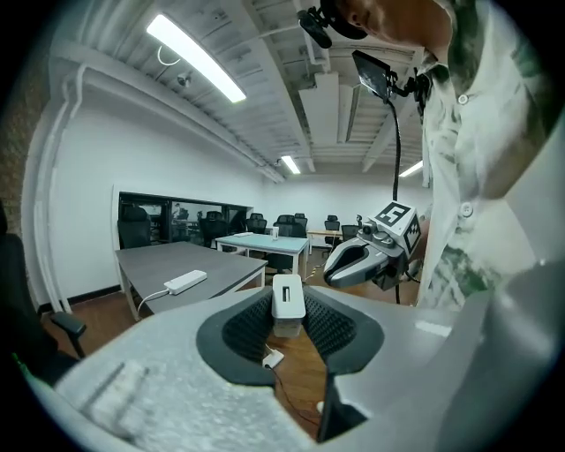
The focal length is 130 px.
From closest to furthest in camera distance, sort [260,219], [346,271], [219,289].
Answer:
[346,271] → [219,289] → [260,219]

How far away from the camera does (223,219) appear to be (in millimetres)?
2113

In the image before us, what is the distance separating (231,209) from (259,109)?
2.48m

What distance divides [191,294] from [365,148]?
152.58 inches

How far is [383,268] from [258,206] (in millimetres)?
4260

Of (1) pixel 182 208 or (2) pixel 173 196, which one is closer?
(2) pixel 173 196

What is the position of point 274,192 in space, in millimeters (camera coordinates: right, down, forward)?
(-296, -1069, 4414)

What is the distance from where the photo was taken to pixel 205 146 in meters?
2.14

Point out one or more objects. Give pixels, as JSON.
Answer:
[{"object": "white block-shaped charger", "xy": [287, 301]}]

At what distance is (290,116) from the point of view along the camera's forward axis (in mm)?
1619

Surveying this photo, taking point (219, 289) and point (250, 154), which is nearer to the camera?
point (219, 289)

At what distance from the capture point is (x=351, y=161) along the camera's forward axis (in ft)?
11.63

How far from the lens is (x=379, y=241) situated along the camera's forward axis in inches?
7.85

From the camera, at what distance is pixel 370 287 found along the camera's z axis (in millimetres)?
1813

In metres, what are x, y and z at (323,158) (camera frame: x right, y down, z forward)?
(1.145, -1.882, 3.537)

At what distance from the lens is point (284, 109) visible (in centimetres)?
147.8

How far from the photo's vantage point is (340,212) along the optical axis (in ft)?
12.39

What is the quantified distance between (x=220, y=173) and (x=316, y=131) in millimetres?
2092
